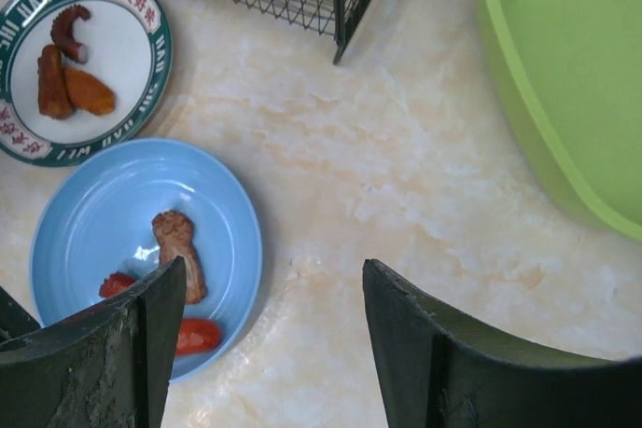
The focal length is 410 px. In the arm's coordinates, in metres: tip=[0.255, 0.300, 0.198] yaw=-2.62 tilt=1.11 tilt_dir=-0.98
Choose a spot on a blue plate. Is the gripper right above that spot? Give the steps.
Blue plate: pixel (148, 176)
Going straight down, the gripper lands at: (310, 288)
Offset right in the picture ≈ -0.138 m
Offset up in the picture ≈ 0.095 m
Picture right, in the arm's axes = (cos(yaw), sin(yaw)) = (cos(-2.62), sin(-2.62)) = (-0.867, -0.498)
Picture up, in the arm's axes = (-sin(yaw), cos(yaw)) = (0.498, -0.867)
Move = offset right × picture right + offset up × picture up = -0.138 × (-0.867, -0.498) + 0.095 × (0.498, -0.867) = (0.167, -0.014) m
New position = tip + move = (0.255, 0.300) + (0.167, -0.014) = (0.422, 0.286) m
Distance to move = √(0.167² + (-0.014)²) = 0.168 m
Lined up (within 0.02 m)? 0.168 ≥ 0.02, so no
